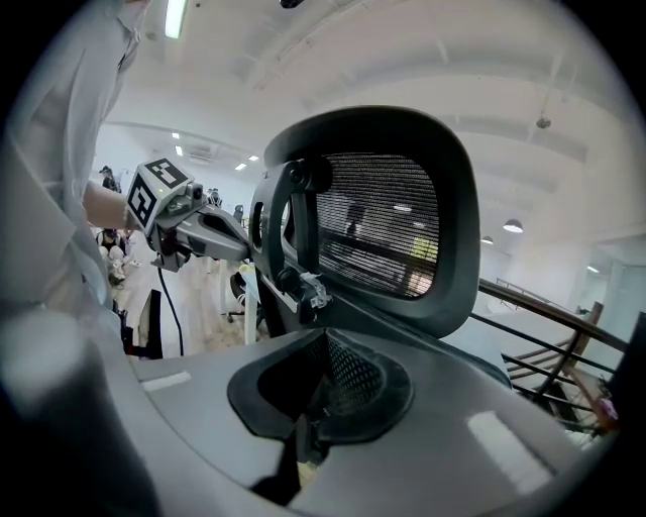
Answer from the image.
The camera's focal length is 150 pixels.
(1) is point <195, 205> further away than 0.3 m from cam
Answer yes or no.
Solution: No.
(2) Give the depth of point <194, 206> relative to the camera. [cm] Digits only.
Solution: 18.9
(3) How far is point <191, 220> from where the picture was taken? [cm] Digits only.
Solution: 17.3
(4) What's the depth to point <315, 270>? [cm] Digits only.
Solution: 16.1
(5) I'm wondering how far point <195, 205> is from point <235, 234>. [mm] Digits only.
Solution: 92
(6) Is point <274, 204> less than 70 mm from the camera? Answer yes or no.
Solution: No.
